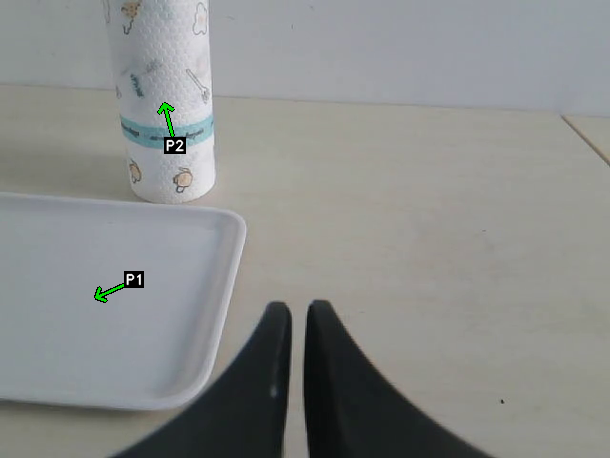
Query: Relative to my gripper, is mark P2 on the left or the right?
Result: Left
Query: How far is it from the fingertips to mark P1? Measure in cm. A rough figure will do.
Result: Approximately 27 centimetres
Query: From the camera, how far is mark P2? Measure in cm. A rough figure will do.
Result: Approximately 39 centimetres
